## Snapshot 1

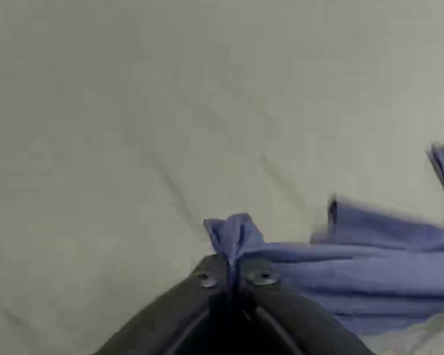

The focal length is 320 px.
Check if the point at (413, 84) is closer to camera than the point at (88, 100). nope
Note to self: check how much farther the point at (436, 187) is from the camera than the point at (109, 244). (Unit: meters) 0.103 m
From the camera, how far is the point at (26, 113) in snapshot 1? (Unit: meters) 0.360 m
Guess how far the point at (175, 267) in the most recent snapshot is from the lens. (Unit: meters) 0.315 m
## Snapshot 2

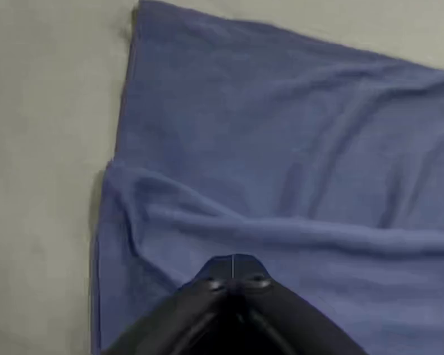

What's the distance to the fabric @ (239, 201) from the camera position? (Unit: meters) 0.224 m
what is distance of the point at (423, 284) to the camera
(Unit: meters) 0.233 m
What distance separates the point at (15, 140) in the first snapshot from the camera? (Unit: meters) 0.339 m
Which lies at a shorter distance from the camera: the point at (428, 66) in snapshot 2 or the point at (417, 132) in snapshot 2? the point at (417, 132) in snapshot 2
